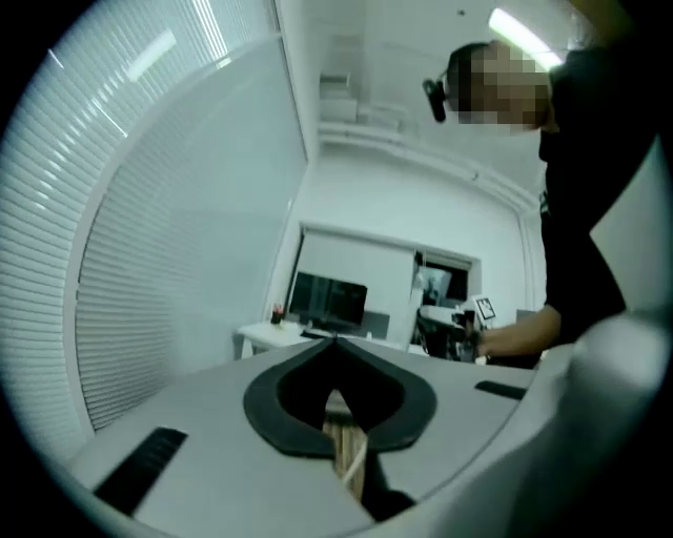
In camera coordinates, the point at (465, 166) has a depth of 144.9cm.
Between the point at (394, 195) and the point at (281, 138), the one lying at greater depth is the point at (394, 195).
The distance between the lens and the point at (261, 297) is 117.0cm.
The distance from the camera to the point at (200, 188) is 46.7cm.
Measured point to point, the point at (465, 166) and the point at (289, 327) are 264.6cm apart.
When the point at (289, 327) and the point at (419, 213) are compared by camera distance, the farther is the point at (419, 213).
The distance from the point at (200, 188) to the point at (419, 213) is 191.6cm.
